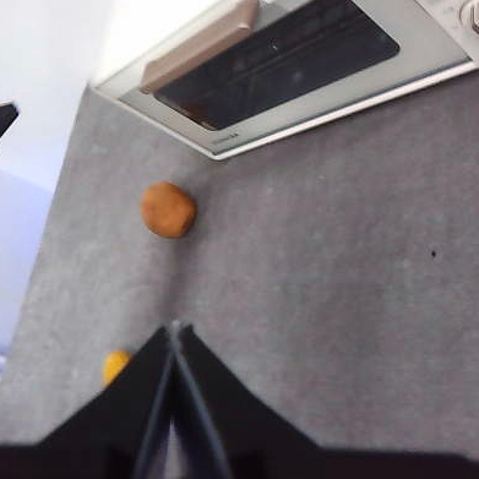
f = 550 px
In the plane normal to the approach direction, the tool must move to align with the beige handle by 3.9 centimeters right and 6.5 centimeters up.
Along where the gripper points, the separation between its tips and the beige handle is 31.6 centimeters.
